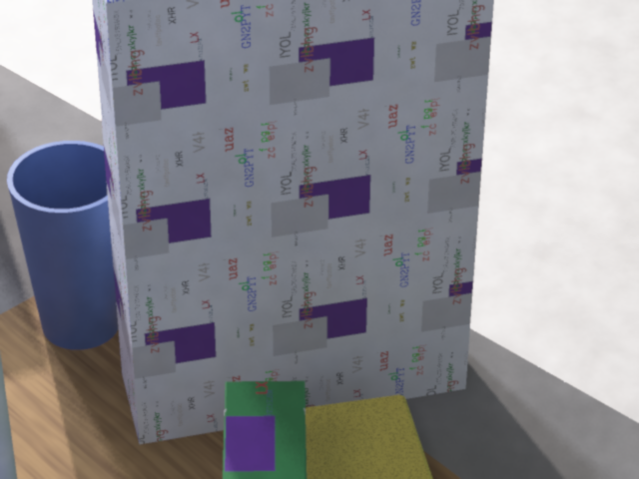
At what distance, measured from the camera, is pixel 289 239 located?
103.1 cm

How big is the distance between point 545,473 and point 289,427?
0.819 feet

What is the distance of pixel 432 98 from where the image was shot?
995mm

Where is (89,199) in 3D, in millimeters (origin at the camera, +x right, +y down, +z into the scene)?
(-136, -24, 1150)

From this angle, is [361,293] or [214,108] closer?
[214,108]

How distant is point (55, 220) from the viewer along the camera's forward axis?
1085mm

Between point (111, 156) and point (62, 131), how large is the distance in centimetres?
33.7

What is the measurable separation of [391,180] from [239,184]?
0.271 feet

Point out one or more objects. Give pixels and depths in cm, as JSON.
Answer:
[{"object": "cup", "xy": [67, 240], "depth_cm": 109.7}]

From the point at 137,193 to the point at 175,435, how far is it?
17.7 cm

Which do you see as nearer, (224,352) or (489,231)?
(224,352)

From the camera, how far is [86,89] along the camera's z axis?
263.2 cm

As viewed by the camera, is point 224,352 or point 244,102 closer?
point 244,102

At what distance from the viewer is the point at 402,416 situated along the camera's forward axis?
1.062 m

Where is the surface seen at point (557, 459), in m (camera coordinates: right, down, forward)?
(0.134, 0.124, 1.093)

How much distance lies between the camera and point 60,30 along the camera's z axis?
274.2 centimetres

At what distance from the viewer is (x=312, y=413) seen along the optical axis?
3.489ft

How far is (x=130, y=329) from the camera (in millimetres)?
1046
